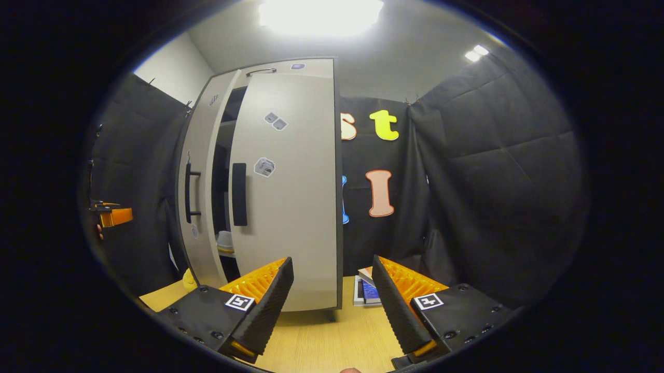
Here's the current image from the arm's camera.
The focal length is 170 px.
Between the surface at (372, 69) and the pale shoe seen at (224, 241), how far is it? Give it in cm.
~159.0 centimetres
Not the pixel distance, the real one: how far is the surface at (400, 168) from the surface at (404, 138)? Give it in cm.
~24.5 centimetres
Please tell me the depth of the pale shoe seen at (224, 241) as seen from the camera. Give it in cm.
~39.1 centimetres
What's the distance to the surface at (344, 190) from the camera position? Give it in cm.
~96.8 centimetres
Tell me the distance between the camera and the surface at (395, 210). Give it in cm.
~98.2 centimetres
